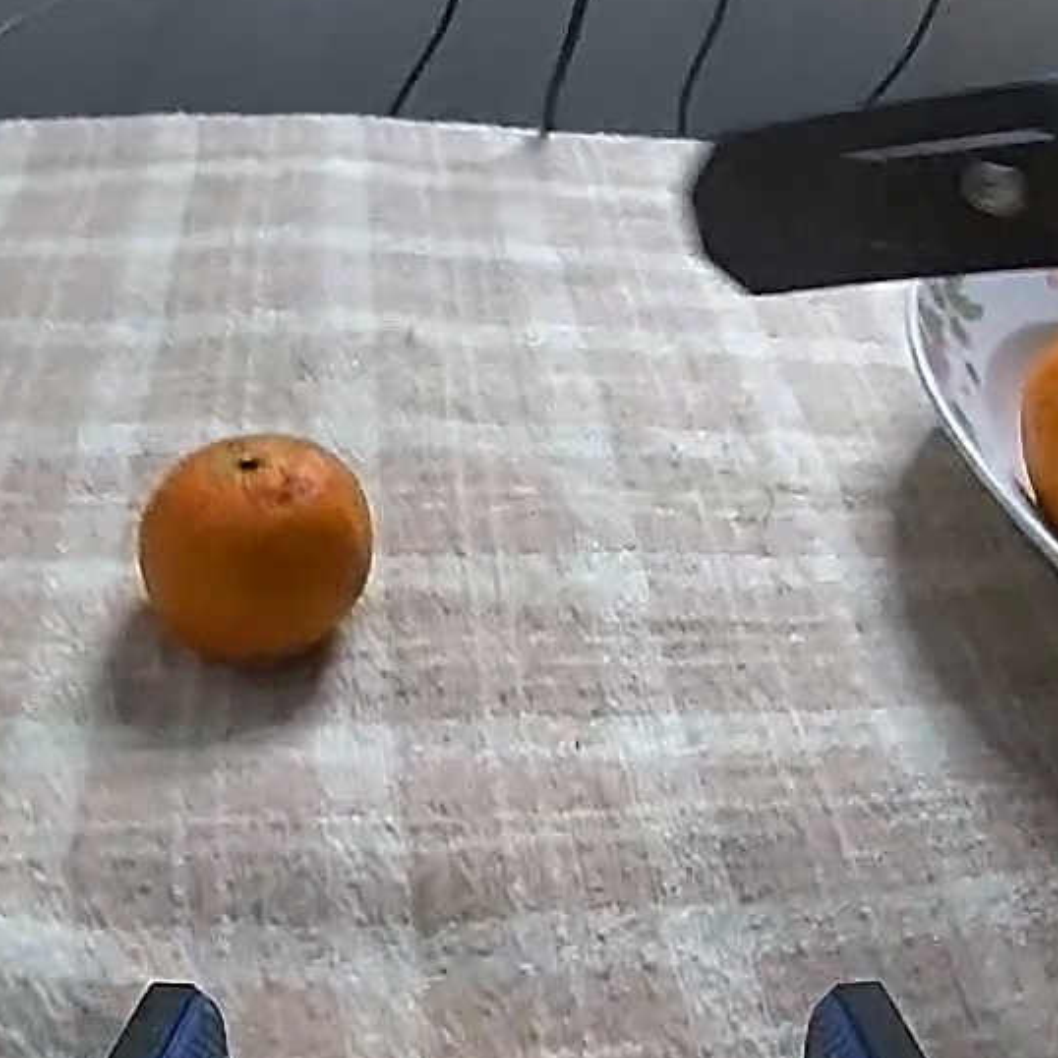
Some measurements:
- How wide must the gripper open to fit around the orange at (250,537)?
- The physical width of the orange at (250,537) comes out to 3.8 cm.
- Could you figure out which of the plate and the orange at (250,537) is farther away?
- Checking the plate against the orange at (250,537), the farther from the camera turns out to be the plate.
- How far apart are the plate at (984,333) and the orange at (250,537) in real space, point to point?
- A string stretched from the plate at (984,333) to the orange at (250,537) would measure 18.4 cm.
